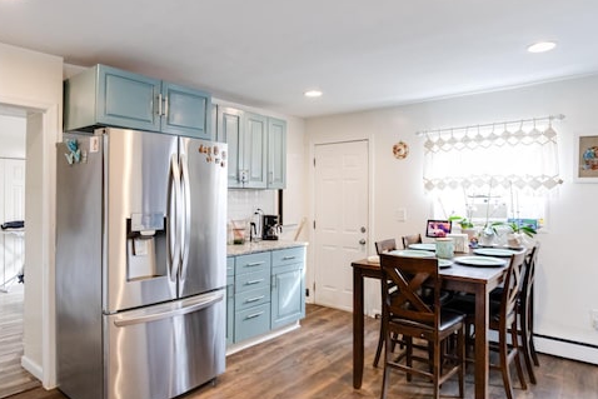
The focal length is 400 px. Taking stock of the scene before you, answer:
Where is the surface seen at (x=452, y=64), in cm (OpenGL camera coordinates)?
(115, 102, -308)

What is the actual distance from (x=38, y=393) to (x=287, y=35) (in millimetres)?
2935

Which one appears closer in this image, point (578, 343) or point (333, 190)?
point (578, 343)

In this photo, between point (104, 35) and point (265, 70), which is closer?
point (104, 35)

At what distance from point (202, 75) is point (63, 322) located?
84.0 inches

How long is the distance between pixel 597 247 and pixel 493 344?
1239mm

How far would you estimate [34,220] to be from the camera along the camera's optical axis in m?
2.92

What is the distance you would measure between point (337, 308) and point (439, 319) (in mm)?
2551

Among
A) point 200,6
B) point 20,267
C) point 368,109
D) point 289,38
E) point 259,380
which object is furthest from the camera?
point 20,267

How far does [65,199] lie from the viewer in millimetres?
2636

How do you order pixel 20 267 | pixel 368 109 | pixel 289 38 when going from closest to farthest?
1. pixel 289 38
2. pixel 368 109
3. pixel 20 267

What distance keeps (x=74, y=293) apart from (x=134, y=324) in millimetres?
511

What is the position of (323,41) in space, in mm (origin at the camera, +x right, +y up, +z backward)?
(154, 1025, -2625)

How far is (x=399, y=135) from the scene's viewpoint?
4454 millimetres

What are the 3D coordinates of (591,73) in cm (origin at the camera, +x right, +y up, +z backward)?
(234, 101, -333)

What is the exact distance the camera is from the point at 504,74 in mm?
3343

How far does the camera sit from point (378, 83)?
3.56 metres

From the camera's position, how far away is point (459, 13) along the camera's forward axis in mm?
2229

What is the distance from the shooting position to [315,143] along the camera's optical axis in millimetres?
5140

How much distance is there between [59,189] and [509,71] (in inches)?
138

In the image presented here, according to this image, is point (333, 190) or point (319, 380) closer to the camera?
point (319, 380)

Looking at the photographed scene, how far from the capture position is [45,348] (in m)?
2.77

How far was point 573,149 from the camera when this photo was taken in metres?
3.47
